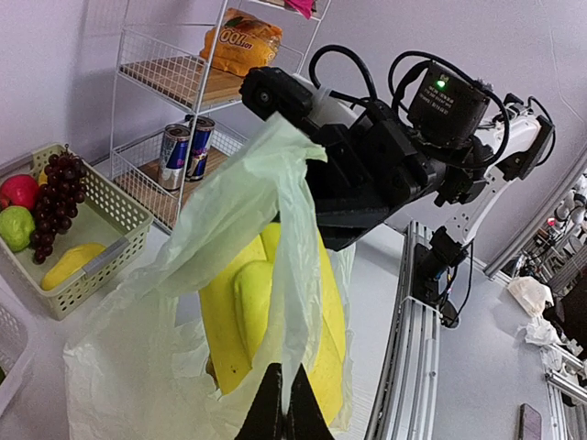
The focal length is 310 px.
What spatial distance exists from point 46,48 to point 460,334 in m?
0.978

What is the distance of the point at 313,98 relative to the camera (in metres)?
0.216

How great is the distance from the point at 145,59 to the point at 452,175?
0.637 metres

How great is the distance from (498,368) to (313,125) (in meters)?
0.699

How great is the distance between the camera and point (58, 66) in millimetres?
405

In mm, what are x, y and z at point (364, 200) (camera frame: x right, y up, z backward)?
(44, 8, -169)

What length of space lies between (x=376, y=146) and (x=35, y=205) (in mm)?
532

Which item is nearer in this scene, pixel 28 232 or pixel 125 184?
pixel 28 232

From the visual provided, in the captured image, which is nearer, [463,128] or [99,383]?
[463,128]

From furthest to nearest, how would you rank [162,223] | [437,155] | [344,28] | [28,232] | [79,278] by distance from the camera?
[344,28] > [162,223] > [28,232] > [79,278] > [437,155]

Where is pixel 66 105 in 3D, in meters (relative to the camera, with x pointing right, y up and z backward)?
(-0.418, 0.209, -0.473)

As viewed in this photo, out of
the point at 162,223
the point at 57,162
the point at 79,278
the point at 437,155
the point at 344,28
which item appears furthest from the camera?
the point at 344,28

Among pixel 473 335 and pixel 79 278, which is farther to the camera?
pixel 473 335

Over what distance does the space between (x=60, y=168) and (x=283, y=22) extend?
0.615 m

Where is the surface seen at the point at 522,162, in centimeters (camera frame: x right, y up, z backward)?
(37.5, 8.2, -39.1)

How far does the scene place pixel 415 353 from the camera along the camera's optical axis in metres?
0.509

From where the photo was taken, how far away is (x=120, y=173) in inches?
23.41

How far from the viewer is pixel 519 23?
47.9cm

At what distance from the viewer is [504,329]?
2.110 feet

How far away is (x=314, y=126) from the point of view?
212mm

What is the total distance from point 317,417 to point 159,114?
2.716ft

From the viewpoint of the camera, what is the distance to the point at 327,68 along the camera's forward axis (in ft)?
2.359

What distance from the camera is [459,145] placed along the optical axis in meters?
0.215
